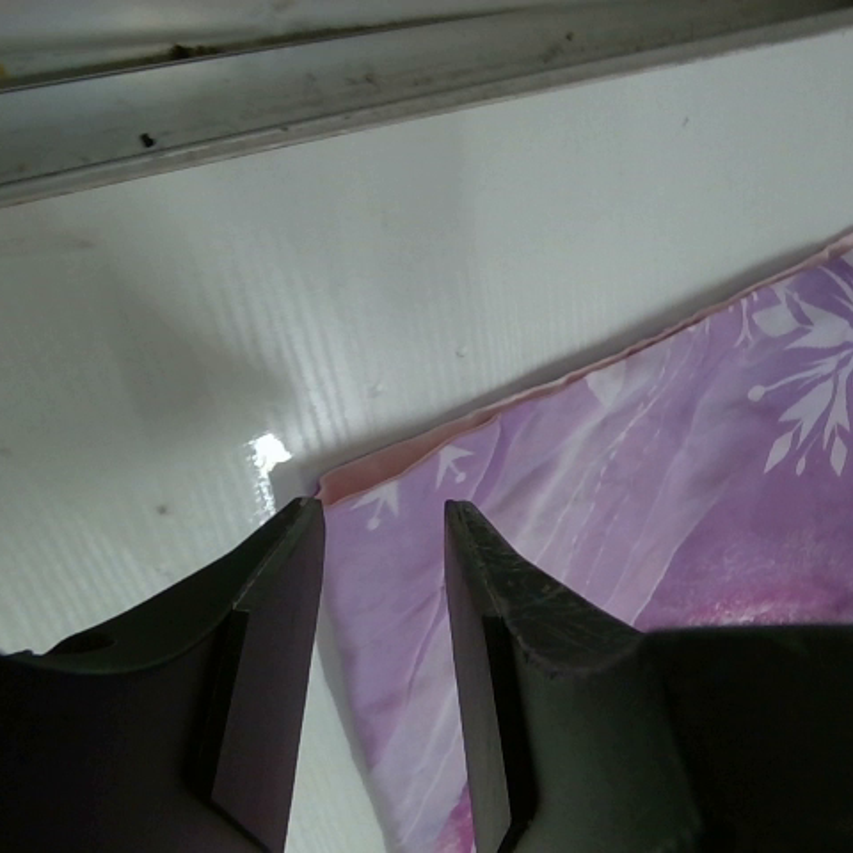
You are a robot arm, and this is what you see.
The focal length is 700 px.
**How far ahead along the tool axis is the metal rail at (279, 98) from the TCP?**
Roughly 7.2 cm.

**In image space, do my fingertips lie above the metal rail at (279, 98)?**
No.

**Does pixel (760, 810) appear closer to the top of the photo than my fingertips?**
No.

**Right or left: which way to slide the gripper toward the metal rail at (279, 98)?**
Left!

